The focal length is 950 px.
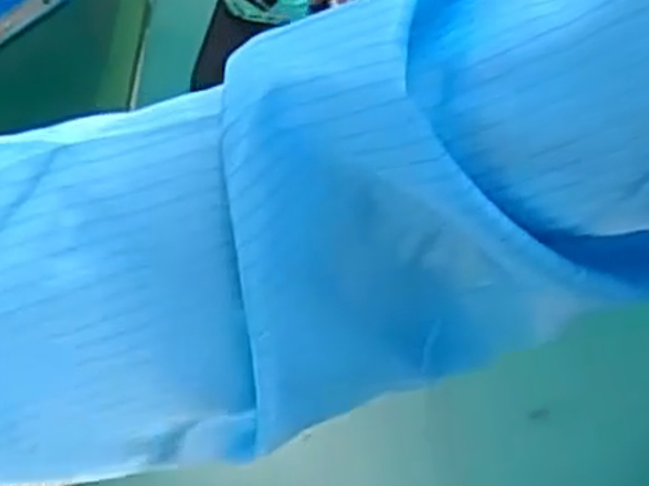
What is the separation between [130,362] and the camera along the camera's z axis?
0.26 m

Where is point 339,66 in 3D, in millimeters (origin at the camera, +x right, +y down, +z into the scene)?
(4, -44, 231)

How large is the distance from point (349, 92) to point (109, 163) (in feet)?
0.22

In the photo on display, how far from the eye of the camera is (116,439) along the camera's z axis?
0.28m

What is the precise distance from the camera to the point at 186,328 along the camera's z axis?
26.7cm

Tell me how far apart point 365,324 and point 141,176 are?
0.258 ft

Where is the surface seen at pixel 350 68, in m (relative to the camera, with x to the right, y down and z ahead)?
(0.006, -0.043, 0.230)

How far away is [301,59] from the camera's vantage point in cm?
23.7

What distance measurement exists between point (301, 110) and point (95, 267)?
6.9 centimetres

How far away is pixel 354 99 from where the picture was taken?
0.23m

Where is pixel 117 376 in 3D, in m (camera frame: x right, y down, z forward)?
(-0.057, 0.036, 0.264)

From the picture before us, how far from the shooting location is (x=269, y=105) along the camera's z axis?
0.24m

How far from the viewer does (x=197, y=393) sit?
0.28 m

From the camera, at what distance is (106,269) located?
252 mm

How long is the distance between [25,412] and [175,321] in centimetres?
4.6

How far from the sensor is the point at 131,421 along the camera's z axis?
27.7 centimetres

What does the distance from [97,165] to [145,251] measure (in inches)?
1.02
